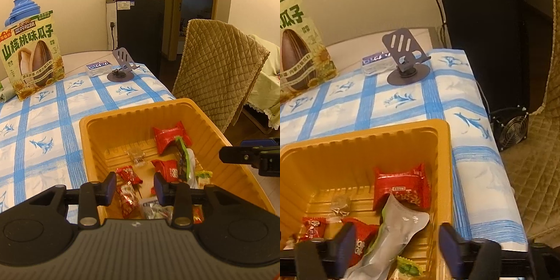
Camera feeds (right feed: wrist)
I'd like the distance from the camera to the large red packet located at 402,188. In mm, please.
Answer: 272 mm
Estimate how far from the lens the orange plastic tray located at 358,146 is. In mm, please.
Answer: 300 mm
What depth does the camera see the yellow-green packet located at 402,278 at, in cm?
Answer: 21.0 cm
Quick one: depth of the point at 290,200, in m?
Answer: 0.293 m
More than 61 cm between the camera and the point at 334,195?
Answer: No
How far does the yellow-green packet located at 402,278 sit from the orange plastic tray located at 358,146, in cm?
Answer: 15.4 cm
